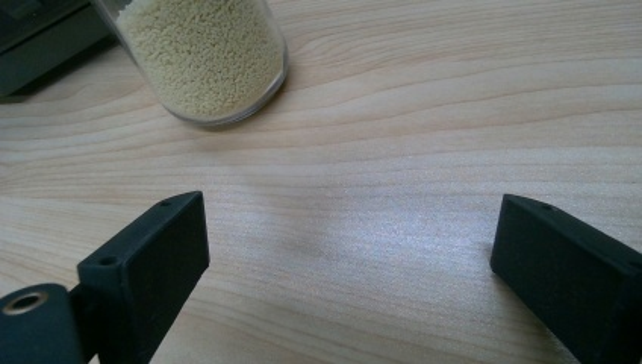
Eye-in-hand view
**Range to the spot at (368, 108)?**
15.3 cm

**Taking the spot at (473, 188) as the closer one, how much farther is the spot at (514, 73)?**
2.6 cm

**What's the distance from my viewpoint to the spot at (464, 17)?**
17.5 cm

**Quick one: depth of the spot at (261, 264)?**
12.1 cm

